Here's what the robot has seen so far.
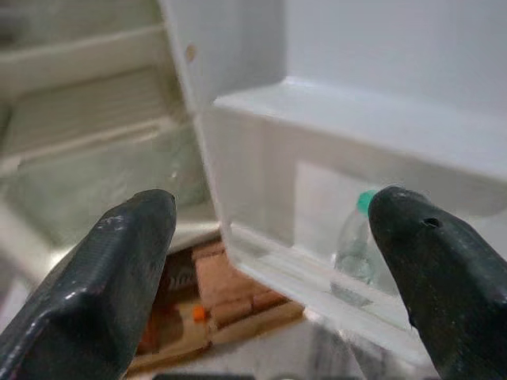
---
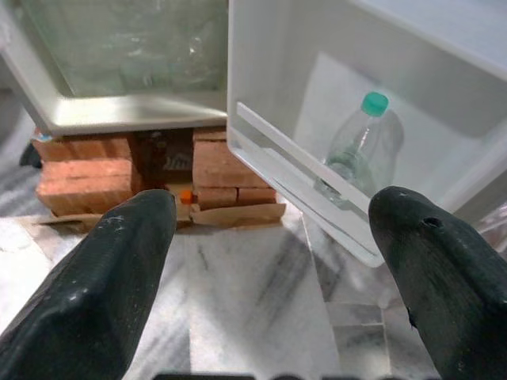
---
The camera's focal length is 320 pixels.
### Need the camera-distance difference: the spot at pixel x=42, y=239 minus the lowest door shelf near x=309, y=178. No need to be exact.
285 millimeters.

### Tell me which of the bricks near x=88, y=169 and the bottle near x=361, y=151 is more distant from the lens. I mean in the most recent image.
The bricks.

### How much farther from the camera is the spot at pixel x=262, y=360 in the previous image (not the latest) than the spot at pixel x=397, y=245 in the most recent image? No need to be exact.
705 millimeters.

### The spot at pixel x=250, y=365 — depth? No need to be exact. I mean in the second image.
701 millimeters.

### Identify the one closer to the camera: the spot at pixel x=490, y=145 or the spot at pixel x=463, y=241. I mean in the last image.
The spot at pixel x=463, y=241.

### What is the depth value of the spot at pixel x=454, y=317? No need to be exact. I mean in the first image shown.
64 millimeters.

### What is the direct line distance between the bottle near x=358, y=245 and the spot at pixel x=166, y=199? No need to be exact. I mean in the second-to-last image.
373 millimeters.

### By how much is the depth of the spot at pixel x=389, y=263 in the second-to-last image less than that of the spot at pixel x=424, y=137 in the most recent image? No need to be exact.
282 millimeters.

